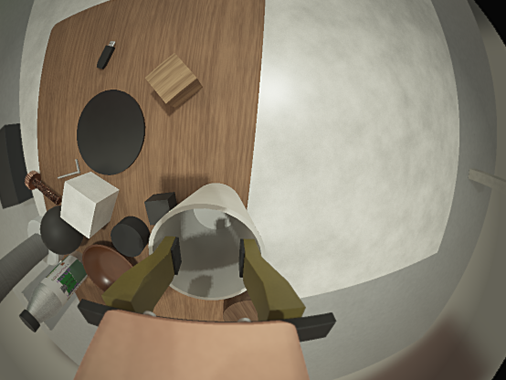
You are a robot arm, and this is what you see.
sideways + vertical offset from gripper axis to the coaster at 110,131 Left 11.9 cm, up 8.0 cm.
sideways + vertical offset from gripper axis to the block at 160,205 Left 5.6 cm, up 0.1 cm.
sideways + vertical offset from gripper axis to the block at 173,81 Left 3.4 cm, up 11.7 cm.
